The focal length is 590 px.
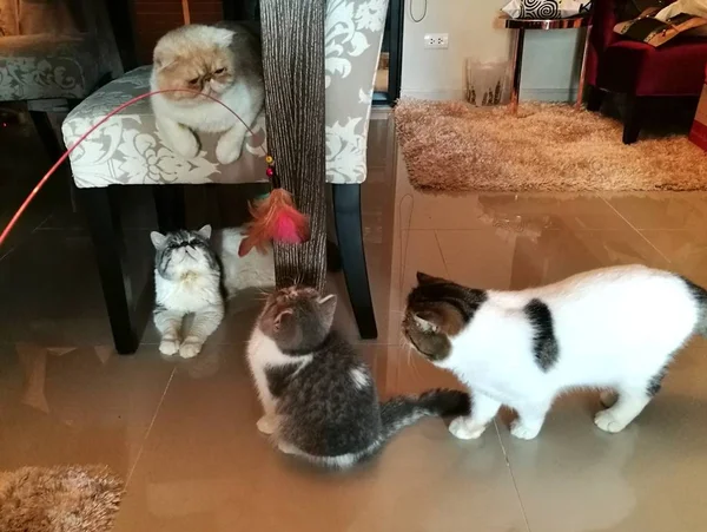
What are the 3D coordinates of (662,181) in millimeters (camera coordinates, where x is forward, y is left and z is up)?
(2498, -1309, 359)

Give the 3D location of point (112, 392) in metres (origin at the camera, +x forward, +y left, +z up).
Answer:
(1.37, 0.56, -0.29)

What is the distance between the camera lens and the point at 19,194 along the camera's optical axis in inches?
97.3

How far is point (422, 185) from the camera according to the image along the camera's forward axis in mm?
2500

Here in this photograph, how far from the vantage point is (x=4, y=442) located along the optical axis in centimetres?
122

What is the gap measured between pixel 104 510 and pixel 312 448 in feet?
1.27

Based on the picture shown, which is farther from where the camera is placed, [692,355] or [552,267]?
[552,267]

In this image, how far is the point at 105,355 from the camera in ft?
4.88

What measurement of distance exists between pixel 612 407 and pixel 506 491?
0.33 meters

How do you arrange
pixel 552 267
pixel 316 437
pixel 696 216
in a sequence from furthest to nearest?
pixel 696 216 → pixel 552 267 → pixel 316 437

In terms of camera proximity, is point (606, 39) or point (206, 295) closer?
point (206, 295)

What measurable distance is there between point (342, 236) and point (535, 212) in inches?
45.0

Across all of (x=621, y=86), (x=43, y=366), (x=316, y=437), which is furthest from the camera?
(x=621, y=86)

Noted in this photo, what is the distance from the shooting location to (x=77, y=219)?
222 cm

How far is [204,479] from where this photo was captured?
1149 millimetres

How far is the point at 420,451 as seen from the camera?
122 cm

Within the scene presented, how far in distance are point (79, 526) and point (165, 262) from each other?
0.69 metres

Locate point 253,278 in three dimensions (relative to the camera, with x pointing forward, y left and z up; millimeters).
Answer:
(1765, 298, -39)

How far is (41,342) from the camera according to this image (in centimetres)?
153

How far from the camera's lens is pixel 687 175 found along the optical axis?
252cm

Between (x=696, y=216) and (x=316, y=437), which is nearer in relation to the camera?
(x=316, y=437)

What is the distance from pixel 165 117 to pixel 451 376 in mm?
870

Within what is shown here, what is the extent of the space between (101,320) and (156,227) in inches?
24.0
